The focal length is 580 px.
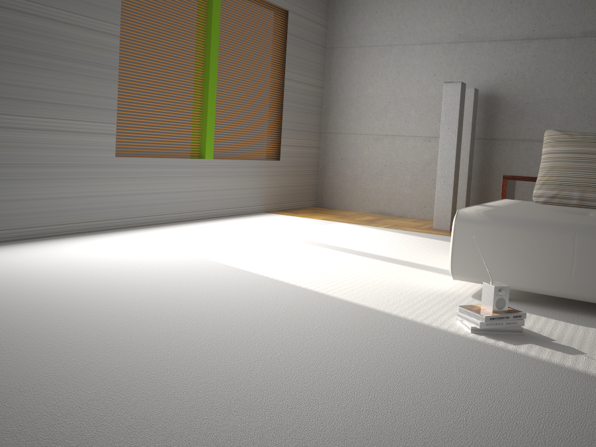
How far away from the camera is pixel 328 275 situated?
13.0 ft

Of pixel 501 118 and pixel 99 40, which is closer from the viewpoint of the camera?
pixel 99 40

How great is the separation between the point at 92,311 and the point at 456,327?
1.78m

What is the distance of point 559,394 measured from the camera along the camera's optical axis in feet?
7.18

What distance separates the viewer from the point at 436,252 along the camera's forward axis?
203 inches

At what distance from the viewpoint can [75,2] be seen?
4639mm

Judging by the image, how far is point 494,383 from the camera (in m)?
2.26

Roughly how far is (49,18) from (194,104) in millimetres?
2055

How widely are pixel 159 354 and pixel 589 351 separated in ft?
6.22

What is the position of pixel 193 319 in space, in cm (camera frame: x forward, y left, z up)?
(280, 50, -45)

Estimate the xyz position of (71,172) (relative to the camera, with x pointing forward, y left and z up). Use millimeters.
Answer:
(4829, 1889, 428)

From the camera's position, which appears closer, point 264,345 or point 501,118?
point 264,345

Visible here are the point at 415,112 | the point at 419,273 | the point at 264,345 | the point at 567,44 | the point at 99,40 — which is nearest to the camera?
the point at 264,345

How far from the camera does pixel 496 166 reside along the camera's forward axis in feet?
23.9

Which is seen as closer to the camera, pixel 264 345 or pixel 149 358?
pixel 149 358

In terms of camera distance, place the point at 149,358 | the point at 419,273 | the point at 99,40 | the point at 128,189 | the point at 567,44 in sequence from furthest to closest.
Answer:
1. the point at 567,44
2. the point at 128,189
3. the point at 99,40
4. the point at 419,273
5. the point at 149,358

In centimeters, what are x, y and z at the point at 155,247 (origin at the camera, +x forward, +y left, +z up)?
(457, 112, -19)

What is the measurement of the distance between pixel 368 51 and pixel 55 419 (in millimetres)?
7132

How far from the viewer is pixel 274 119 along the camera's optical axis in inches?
307

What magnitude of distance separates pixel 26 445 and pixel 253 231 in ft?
13.7

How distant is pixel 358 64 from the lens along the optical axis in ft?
26.6

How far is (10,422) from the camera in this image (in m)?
1.71

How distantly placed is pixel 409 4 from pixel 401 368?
6.45 m
